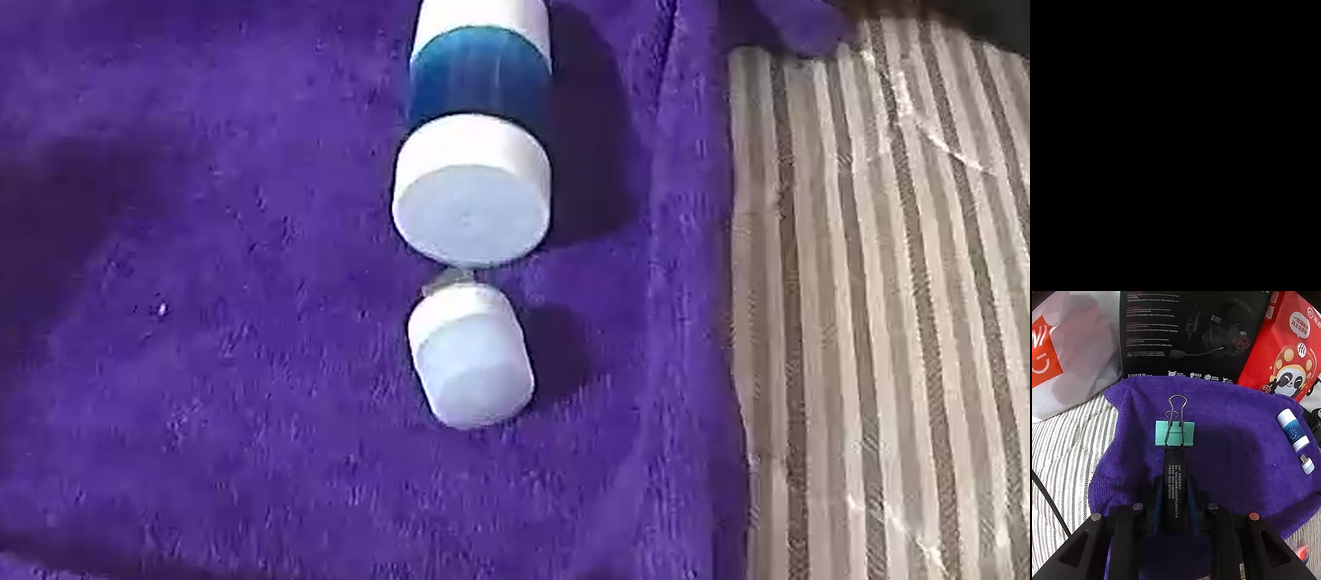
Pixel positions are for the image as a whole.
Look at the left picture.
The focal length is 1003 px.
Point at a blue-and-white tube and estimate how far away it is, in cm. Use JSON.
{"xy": [477, 144], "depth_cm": 21.4}
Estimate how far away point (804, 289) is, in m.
0.229
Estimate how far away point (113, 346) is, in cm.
24.4
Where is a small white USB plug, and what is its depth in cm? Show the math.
Pixel: (472, 359)
Edges: (449, 282), (489, 427)
Span in the image = √((489 - 449)² + (427 - 282)²) = 150 px
Real span ≈ 3.1 cm
Depth = focal length · real span / span in the image = 1003 · 3.1 / 150 = 20.7 cm
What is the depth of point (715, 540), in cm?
16.2
